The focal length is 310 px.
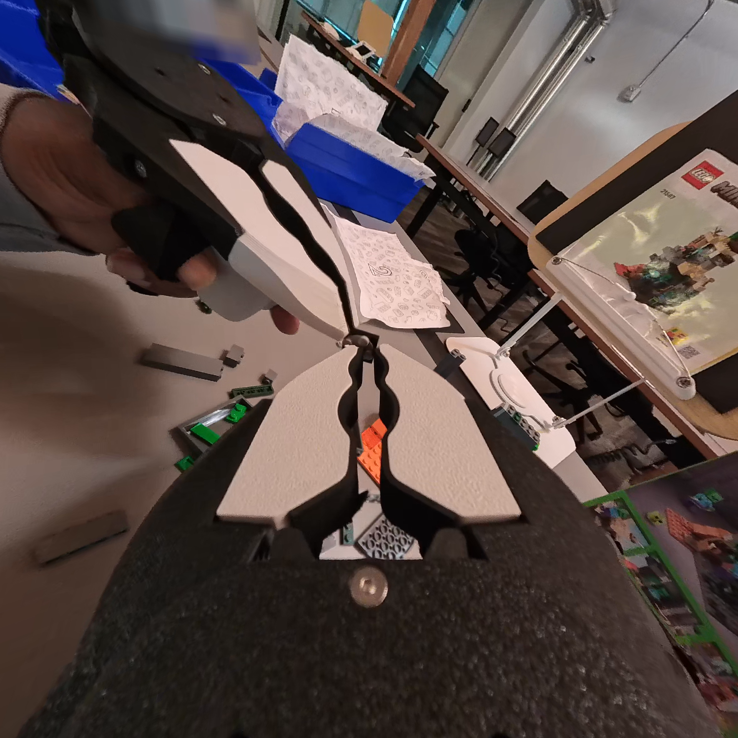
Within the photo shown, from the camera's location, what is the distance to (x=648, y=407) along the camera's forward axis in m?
1.322

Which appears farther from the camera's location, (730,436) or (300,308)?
(730,436)

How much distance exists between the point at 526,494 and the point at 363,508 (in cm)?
19.1

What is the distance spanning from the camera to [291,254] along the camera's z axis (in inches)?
4.85

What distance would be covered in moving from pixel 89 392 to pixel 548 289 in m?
1.666

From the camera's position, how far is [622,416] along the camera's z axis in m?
2.951

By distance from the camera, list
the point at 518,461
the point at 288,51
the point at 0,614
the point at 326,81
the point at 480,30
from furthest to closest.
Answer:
the point at 480,30, the point at 326,81, the point at 288,51, the point at 0,614, the point at 518,461

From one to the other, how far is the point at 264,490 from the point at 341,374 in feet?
0.156

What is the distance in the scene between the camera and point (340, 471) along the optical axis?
0.073m

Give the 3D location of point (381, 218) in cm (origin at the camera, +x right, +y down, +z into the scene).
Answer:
(2.8, -32.9, 67.8)

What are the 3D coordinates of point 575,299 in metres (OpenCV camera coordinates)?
(0.259, -0.087, 0.388)

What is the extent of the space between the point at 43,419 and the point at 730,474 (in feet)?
1.744

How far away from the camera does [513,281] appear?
1829mm

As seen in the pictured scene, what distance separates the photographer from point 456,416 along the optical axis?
89 mm

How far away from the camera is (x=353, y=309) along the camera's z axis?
144 mm

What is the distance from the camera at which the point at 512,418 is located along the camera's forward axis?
0.950 ft

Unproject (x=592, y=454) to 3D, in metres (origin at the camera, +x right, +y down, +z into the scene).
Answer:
(1.534, 0.586, 2.121)

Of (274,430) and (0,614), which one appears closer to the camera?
(274,430)

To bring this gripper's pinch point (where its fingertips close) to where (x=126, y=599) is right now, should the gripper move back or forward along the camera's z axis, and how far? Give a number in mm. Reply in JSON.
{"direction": "back", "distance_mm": 93}

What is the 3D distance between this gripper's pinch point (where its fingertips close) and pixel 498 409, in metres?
0.201

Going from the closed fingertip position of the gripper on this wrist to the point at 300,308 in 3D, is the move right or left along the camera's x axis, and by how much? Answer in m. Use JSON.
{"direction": "left", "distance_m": 0.028}

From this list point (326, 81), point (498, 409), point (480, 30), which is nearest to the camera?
point (498, 409)

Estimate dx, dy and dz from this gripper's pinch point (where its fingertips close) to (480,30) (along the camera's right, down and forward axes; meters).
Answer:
(1.510, -4.570, 4.045)

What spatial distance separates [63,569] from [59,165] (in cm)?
17.7

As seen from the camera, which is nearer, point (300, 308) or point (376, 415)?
point (300, 308)

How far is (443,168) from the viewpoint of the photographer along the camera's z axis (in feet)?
6.572
